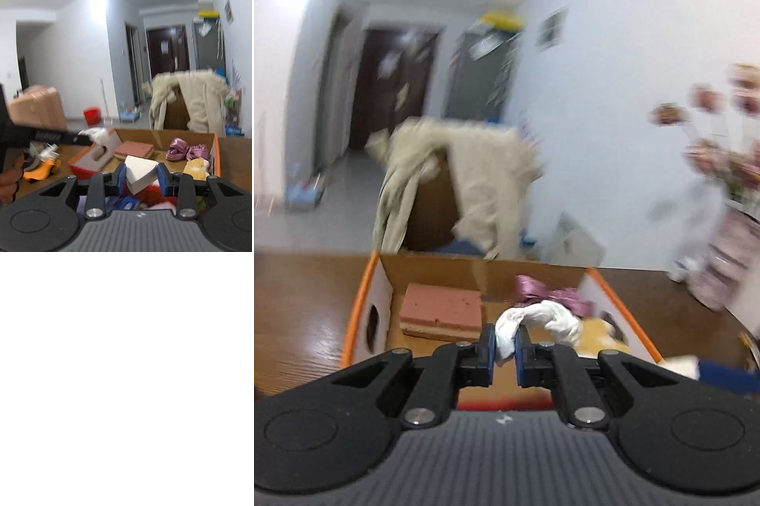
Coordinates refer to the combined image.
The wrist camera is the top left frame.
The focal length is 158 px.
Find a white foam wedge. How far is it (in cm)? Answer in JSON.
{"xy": [140, 170], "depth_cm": 13.3}
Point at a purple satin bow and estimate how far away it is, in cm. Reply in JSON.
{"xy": [187, 149], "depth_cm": 42.3}
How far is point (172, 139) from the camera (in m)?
0.466
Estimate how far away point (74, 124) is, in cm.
311.9
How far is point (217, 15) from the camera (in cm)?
207.2
